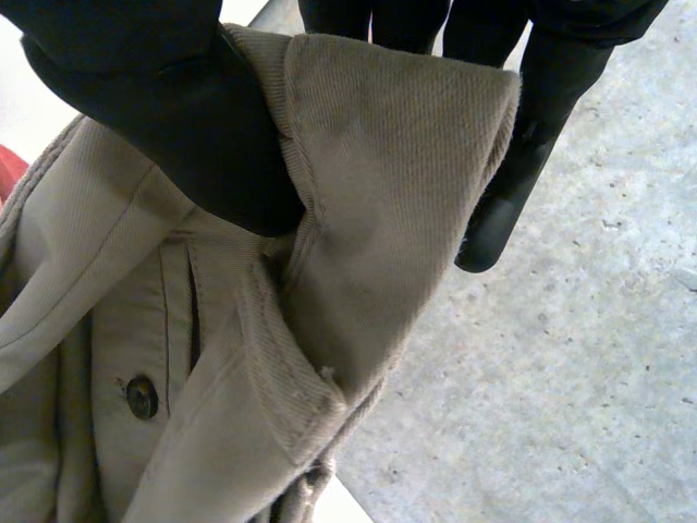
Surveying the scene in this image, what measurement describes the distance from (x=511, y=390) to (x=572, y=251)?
0.733ft

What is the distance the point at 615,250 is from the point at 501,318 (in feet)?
0.614

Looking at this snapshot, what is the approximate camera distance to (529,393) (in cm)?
61.8

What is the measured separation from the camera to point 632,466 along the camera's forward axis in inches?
22.34

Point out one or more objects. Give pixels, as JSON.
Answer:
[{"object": "dark button", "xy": [143, 396]}, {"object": "garment", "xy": [380, 218]}]

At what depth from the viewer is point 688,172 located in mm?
596

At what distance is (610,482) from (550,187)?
41.8 centimetres

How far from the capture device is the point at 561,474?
591 mm

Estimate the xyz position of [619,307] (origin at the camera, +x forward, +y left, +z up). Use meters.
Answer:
(0.599, -0.386, -0.070)

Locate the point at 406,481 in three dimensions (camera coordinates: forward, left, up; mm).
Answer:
(652, -95, -341)

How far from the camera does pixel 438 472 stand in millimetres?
640

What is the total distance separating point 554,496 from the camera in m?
0.589

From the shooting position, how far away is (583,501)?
57.9 centimetres

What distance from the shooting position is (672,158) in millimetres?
605

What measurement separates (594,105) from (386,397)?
1.811ft
